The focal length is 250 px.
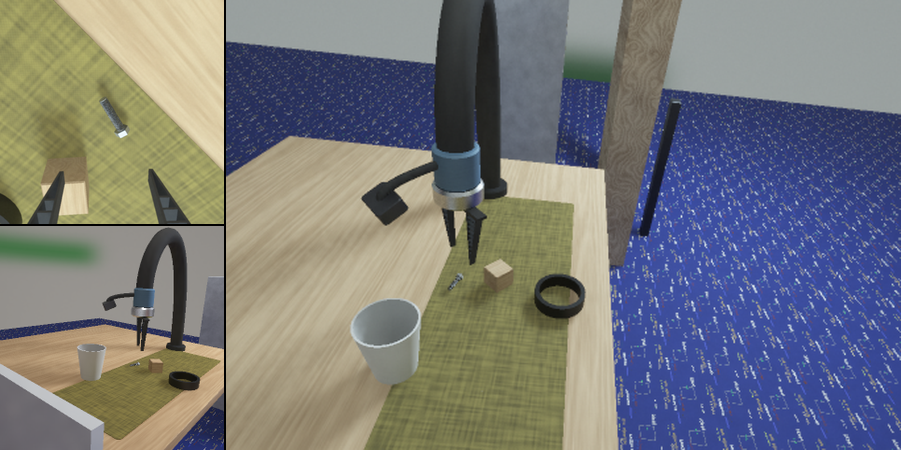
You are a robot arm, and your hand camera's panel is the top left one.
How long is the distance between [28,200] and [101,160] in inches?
3.76

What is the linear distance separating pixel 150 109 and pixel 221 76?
68mm

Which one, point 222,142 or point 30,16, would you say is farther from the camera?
point 222,142

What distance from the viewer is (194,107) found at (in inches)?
9.32

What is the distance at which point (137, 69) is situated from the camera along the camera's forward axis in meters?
0.218

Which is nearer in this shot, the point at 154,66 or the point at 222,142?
the point at 154,66

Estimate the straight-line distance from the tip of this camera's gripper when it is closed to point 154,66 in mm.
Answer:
103

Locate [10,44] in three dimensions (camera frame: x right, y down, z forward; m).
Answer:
(-0.083, -0.055, 0.201)

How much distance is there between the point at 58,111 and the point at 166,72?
4.08 inches

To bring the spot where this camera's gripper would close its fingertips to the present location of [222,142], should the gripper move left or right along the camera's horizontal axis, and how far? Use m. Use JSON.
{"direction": "right", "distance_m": 0.114}

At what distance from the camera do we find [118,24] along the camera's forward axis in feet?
0.660

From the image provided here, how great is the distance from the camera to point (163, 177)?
0.267 metres

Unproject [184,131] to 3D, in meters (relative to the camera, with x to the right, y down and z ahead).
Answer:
(0.070, 0.019, 0.246)

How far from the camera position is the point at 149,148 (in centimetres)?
25.1

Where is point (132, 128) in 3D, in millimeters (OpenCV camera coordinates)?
(19, 16, 240)

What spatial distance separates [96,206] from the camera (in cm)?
27.9

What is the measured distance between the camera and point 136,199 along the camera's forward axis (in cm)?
27.8

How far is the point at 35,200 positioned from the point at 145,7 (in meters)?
0.223

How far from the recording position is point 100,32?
0.667ft

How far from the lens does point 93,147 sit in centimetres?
24.6

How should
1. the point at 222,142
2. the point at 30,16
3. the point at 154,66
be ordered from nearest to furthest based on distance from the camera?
the point at 30,16, the point at 154,66, the point at 222,142

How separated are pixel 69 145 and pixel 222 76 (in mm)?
155

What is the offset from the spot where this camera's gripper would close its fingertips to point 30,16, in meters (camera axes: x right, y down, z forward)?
(-0.060, -0.119, 0.020)

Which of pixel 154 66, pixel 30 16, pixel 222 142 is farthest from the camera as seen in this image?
pixel 222 142

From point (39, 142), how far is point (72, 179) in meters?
0.051
